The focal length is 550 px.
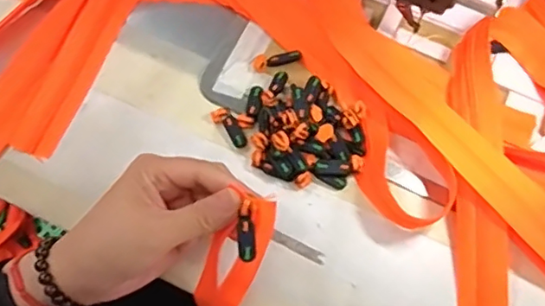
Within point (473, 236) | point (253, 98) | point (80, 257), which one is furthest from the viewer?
point (253, 98)

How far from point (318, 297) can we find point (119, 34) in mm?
262

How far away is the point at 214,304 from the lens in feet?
1.21

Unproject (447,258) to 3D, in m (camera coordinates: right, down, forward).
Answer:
(0.124, 0.075, 0.393)

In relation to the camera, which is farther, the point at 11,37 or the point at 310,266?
the point at 11,37

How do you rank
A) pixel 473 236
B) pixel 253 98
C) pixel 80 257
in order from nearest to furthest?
1. pixel 80 257
2. pixel 473 236
3. pixel 253 98

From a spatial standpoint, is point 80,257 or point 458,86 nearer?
point 80,257

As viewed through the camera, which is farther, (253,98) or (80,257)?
(253,98)

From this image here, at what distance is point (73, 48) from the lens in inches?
17.26

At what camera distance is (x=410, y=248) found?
1.296 feet

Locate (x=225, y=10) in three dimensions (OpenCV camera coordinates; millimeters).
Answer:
(-39, -118, 457)

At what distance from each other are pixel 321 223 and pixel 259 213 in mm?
83

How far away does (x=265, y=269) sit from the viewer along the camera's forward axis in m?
0.39

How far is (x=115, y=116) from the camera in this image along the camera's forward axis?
16.90 inches

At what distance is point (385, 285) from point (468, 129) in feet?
0.42

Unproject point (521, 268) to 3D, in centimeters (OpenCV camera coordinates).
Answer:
(17.6, 8.2, 39.2)

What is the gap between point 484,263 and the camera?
1.249 feet

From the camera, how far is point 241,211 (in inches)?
12.93

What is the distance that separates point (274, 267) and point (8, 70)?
0.25m

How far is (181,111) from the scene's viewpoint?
430 mm

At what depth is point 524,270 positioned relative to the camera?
39.1cm

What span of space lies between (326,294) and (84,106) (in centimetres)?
23.1

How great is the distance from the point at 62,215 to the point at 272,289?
15.8 centimetres
